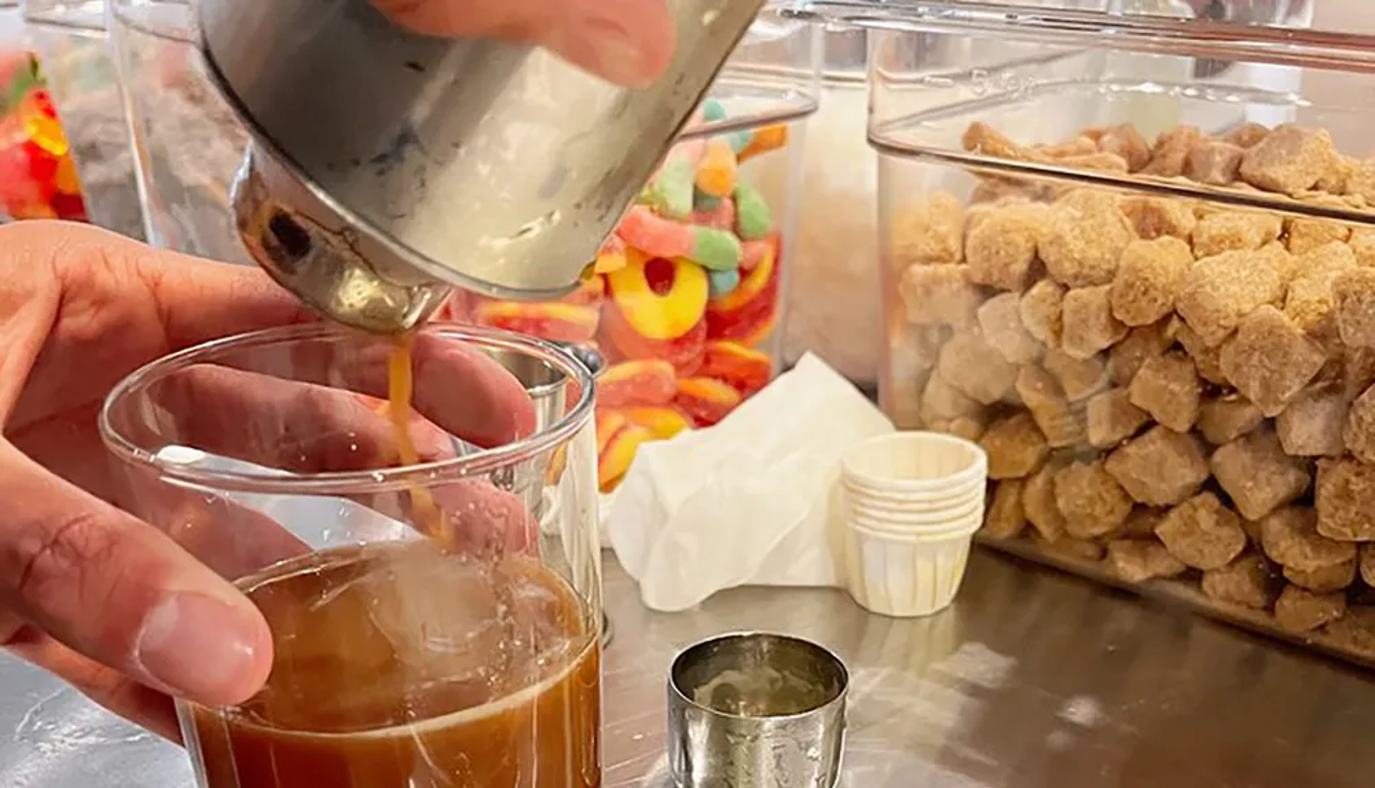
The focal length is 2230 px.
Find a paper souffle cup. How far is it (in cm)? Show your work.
Location: (913, 464)
Edge pixels: (840, 466), (987, 461)
Span in the image = sqrt((987 - 840)^2 + (466 - 461)^2) = 147 px
True span ≈ 4.2 cm
Distance = focal length * true span / span in the image = 2230 * 4.2 / 147 = 63.7 cm
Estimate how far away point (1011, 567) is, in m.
0.65
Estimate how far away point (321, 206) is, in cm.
39.6
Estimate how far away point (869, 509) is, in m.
0.61
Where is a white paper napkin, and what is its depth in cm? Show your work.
Location: (744, 494)
Edge pixels: (631, 576), (868, 400)
Span in the image = sqrt((868 - 631)^2 + (576 - 400)^2) = 295 px
True span ≈ 8.4 cm
Distance = focal length * true span / span in the image = 2230 * 8.4 / 295 = 63.5 cm
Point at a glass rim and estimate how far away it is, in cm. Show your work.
Location: (347, 479)
Edge pixels: (103, 429), (590, 405)
Span in the image = sqrt((590 - 103)^2 + (429 - 405)^2) = 488 px
True span ≈ 9.5 cm
Distance = focal length * true span / span in the image = 2230 * 9.5 / 488 = 43.4 cm
